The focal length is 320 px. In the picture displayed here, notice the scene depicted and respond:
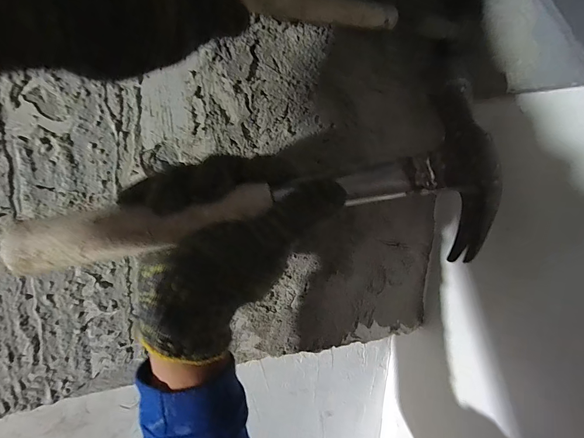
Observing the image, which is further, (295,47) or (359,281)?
(359,281)

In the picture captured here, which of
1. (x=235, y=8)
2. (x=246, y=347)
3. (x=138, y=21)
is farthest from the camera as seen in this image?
(x=246, y=347)

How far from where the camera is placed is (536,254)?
0.939 ft

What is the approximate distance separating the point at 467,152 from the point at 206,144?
0.209 m

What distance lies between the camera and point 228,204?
0.667 ft

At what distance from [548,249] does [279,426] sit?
39.1 cm

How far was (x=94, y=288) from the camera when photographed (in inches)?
10.99

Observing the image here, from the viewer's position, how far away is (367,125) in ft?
1.049

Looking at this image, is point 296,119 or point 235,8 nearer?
point 235,8

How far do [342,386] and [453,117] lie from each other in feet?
1.307

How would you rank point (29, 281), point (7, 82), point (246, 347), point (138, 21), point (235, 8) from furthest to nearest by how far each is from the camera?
1. point (246, 347)
2. point (29, 281)
3. point (7, 82)
4. point (235, 8)
5. point (138, 21)

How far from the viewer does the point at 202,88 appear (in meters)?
0.272

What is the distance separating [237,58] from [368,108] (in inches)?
5.21

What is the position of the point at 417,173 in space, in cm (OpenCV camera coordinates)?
(9.0, -3.2, 22.9)

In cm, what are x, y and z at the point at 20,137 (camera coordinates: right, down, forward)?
(-19.9, -6.0, 23.9)

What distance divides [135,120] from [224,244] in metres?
0.148

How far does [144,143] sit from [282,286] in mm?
187

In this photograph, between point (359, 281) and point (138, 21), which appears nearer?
point (138, 21)

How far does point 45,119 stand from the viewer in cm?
24.3

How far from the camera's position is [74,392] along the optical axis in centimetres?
29.1

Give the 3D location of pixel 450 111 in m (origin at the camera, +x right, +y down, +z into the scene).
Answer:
(0.116, -0.078, 0.235)

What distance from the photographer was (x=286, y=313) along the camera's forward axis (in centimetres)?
34.4

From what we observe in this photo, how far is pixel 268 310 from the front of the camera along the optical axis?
340mm
